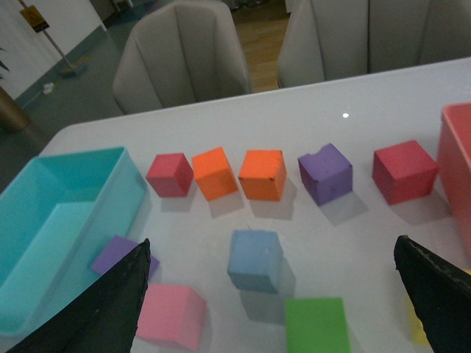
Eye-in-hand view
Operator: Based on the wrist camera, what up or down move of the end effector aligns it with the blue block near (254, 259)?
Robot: 19.7 centimetres down
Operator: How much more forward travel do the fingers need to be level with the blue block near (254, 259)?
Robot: 18.9 centimetres
